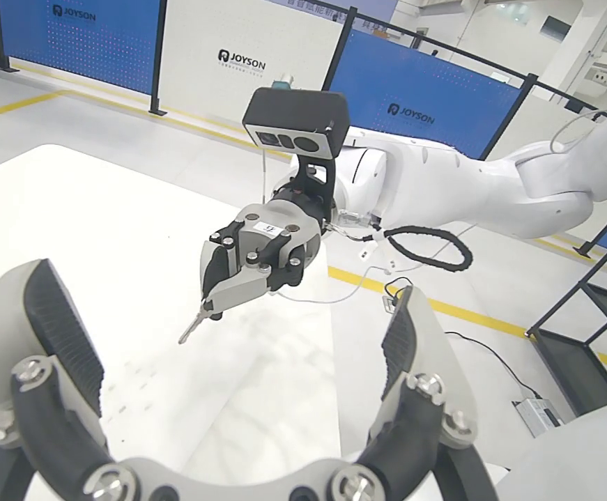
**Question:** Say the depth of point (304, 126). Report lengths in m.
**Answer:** 0.22 m

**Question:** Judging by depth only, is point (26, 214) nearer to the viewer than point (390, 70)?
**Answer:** yep

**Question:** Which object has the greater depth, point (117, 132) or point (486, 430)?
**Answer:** point (117, 132)

